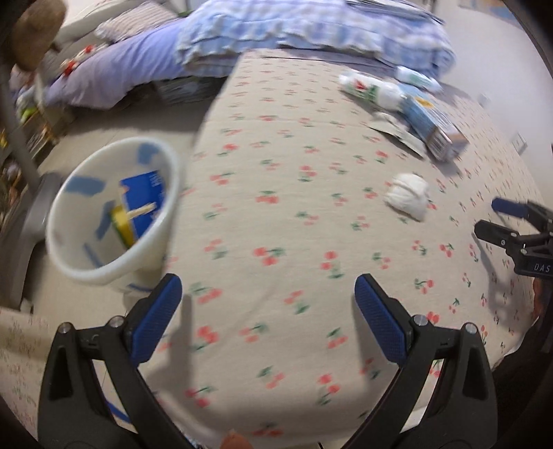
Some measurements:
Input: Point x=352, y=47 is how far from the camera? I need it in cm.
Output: Looks like 30.3 centimetres.
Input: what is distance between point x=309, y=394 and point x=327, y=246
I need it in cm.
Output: That's roughly 9.6 centimetres.
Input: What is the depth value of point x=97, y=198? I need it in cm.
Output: Approximately 23.6 centimetres.
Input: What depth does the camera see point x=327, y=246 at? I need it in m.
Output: That's 0.138 metres.
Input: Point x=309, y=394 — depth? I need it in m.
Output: Roughly 0.085 metres from the viewpoint.
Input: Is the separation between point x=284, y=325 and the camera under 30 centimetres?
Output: yes
